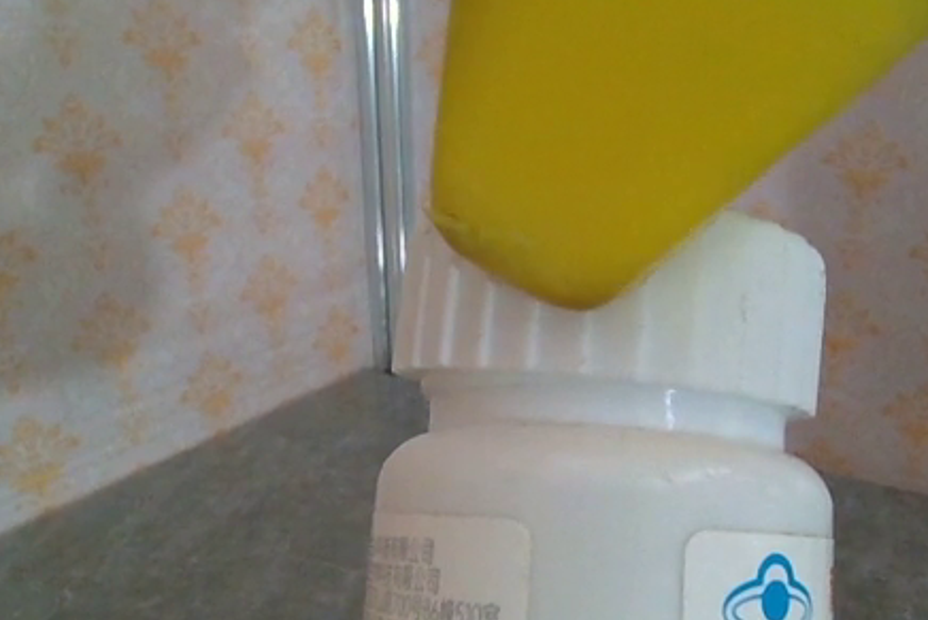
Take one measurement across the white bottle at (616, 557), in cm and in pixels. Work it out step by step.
Actual size ~ 3.9 cm
Endpoints: (371, 557), (831, 557)
Apparent size = 831 - 371 = 460 px
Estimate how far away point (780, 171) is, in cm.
63.0
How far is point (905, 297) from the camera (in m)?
0.620
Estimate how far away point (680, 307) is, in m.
0.065
